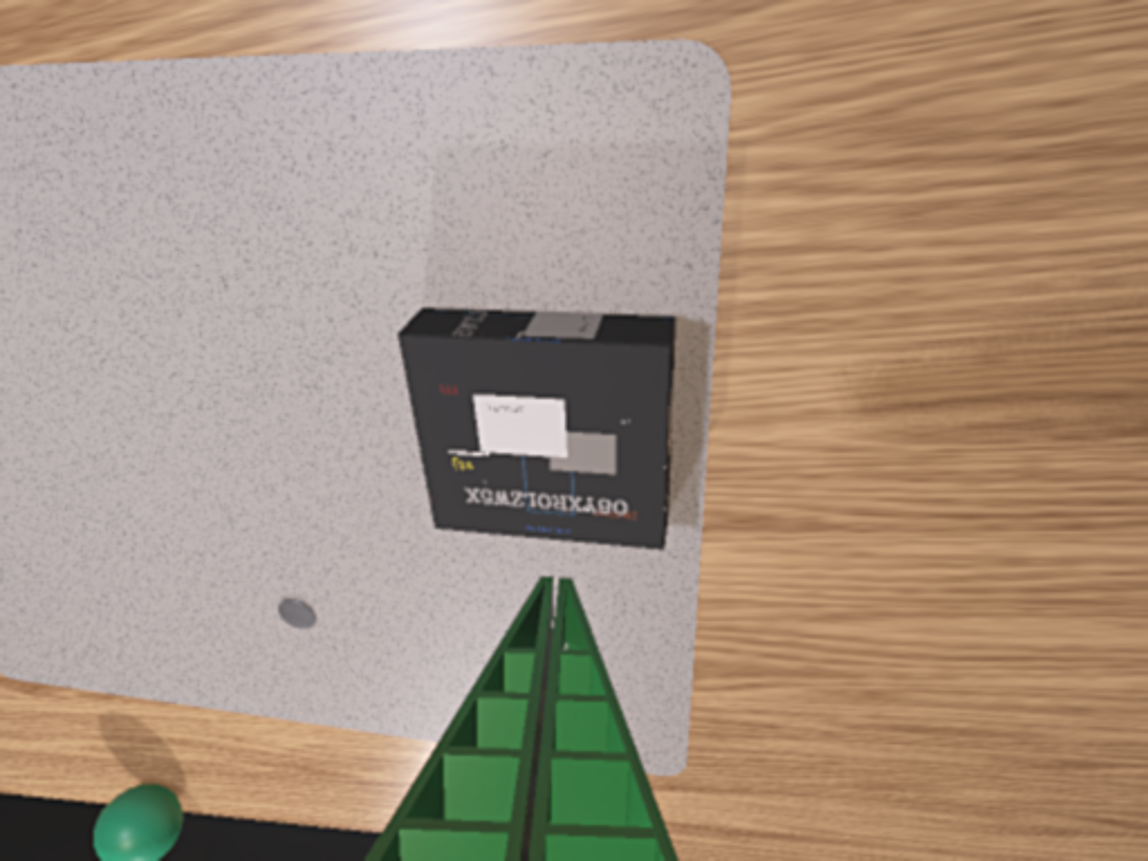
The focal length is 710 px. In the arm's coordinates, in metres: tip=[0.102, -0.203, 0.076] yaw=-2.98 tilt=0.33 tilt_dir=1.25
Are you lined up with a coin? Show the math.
Coin: pixel (297, 613)
Spot straight below the gripper: (626, 356)
Offset right in the picture ≈ -0.179 m
Offset up in the picture ≈ -0.194 m
Picture right, in the arm's axes = (cos(yaw), sin(yaw)) = (cos(-2.98), sin(-2.98)) = (-0.987, -0.161)
Picture up, in the arm's axes = (-sin(yaw), cos(yaw)) = (0.161, -0.987)
Move = offset right * picture right + offset up * picture up = -0.179 * (-0.987, -0.161) + (-0.194) * (0.161, -0.987) = (0.145, 0.220) m
New position = tip + move = (0.102, -0.203) + (0.145, 0.220) = (0.247, 0.017) m
Distance to move = sqrt(0.145^2 + 0.220^2) = 0.263 m
Lined up (within 0.02 m)? 0.263 >= 0.02, so no
